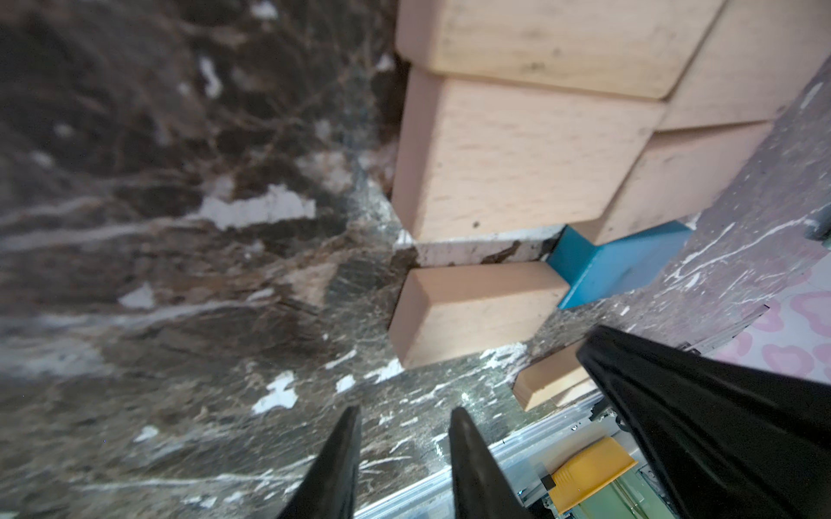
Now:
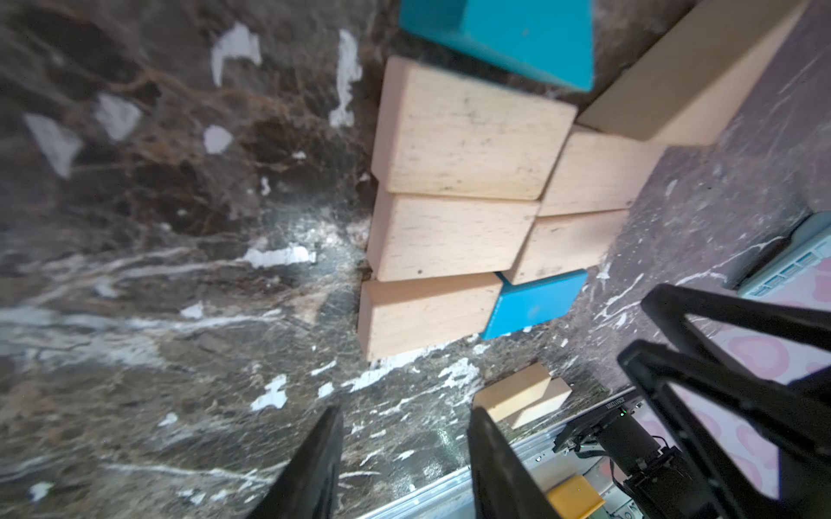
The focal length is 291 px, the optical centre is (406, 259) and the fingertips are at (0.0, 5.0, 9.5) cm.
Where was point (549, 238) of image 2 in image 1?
[657, 174]
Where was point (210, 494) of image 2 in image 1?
[222, 498]
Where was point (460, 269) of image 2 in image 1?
[534, 219]
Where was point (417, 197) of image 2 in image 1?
[483, 84]
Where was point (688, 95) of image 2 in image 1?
out of view
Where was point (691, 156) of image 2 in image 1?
out of view
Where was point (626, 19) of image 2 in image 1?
out of view
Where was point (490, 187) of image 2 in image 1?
[603, 67]
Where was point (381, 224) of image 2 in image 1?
[416, 144]
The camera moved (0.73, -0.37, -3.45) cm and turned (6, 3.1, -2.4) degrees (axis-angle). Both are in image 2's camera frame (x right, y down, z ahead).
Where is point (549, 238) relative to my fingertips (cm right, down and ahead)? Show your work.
Same point in image 1: (657, 174)
Lens distortion: small
With the camera's turn undone = (657, 174) rotated by (-6, -3.1, 2.4) degrees = (628, 219)
Parallax in x = 628 - 549 = 79 px
Pixels from centre = 628 - 406 = 222 px
Depth = (focal length · move right - pixels from centre · move ahead) / parallax = (291 · 0.73 - 222 · (-3.45)) / 79 = (212.43 - (-765.9)) / 79 = 978.33 / 79 = 12.4 cm
Right of the camera = (x - centre x) · depth / focal length = (549 - 406) · 12.4 / 291 = 6.1 cm
Down from the camera = (y - centre y) · depth / focal length = (238 - 259) · 12.4 / 291 = -0.9 cm
From the fingertips = (right, down, depth) - fingertips = (6.1, -0.9, 12.4) - (0.0, 5.0, 9.5) = (6.1, -5.9, 2.9) cm
Between the fingers? no
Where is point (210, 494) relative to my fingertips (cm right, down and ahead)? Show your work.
Same point in image 1: (222, 498)
Lens distortion: small
With the camera's turn undone = (222, 498) rotated by (-6, -3.1, 2.4) degrees = (167, 556)
Parallax in y = 556 - 494 = 62 px
Pixels from centre = 556 - 259 = 297 px
Depth = (focal length · move down - pixels from centre · move ahead) / parallax = (291 · (-0.37) - 297 · (-3.45)) / 62 = (-107.67 - (-1024.65)) / 62 = 916.98 / 62 = 14.8 cm
Right of the camera ≈ -10.0 cm
Down from the camera ≈ 11.3 cm
From the fingertips = (right, down, depth) - fingertips = (-10.0, 11.3, 14.8) - (0.0, 5.0, 9.5) = (-10.0, 6.3, 5.3) cm
Between the fingers? no
